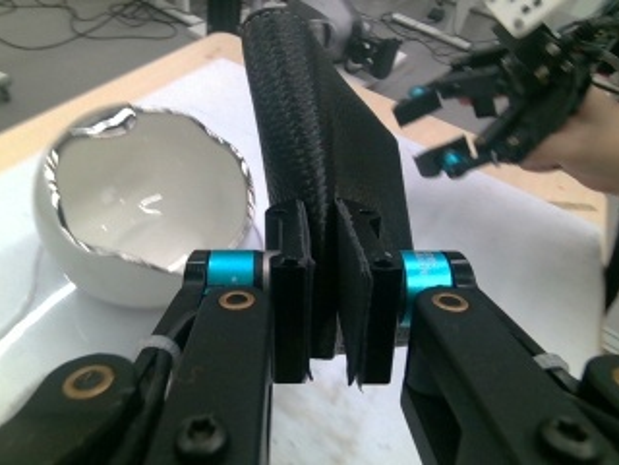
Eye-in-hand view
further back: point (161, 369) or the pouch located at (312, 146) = pouch located at (312, 146)
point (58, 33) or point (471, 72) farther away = point (58, 33)
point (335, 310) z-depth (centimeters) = 11.0
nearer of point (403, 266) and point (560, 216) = point (403, 266)
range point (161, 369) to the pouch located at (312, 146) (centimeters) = 8.0
